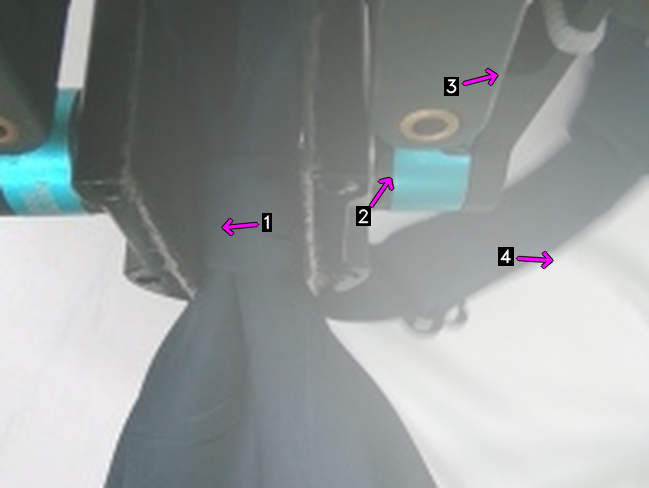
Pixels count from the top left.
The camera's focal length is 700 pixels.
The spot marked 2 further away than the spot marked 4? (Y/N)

N

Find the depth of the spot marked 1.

10.0 cm

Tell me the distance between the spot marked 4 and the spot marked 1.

9.9 cm

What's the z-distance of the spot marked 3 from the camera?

6.1 cm

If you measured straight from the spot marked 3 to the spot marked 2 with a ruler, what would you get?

2.2 cm

